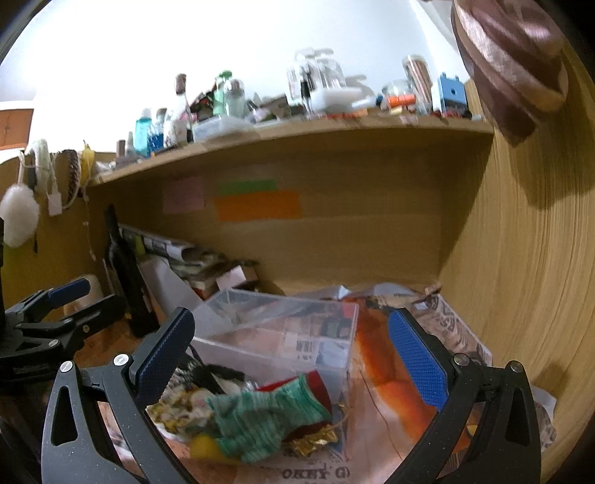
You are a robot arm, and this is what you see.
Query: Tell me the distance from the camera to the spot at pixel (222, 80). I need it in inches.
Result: 15.4
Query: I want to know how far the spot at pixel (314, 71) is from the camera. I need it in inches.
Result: 14.3
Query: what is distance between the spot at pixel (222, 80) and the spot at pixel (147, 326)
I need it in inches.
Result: 22.2
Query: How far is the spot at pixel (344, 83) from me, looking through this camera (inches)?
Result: 14.5
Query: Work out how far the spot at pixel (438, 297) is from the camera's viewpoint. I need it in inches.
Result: 17.0
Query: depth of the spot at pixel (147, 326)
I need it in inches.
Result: 16.0
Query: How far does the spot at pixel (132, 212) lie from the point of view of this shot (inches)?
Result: 21.0
